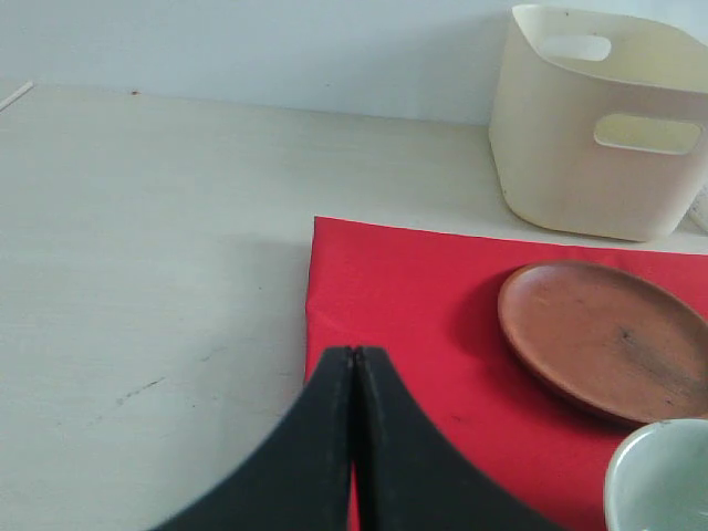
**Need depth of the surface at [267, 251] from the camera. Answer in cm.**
43.6 cm

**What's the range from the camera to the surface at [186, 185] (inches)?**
20.1 in

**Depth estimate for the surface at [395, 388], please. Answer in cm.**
9.5 cm

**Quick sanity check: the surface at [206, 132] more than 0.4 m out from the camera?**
Yes

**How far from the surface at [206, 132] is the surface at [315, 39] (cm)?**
16.5 cm

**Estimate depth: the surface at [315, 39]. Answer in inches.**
24.6 in

